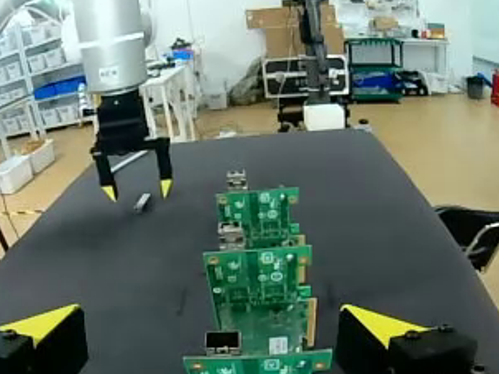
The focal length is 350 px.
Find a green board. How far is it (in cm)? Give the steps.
Pixel: (258, 212)
Edges: (219, 220), (290, 216)
Apparent size = sqrt((290 - 219)**2 + (220 - 216)**2) = 71 px
Real size ~ 5.7 cm
Depth = focal length * real size / apparent size = 350 * 5.7 / 71 = 28.1 cm
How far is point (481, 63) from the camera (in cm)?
353.7
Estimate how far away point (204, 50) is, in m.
4.01
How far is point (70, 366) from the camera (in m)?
0.09
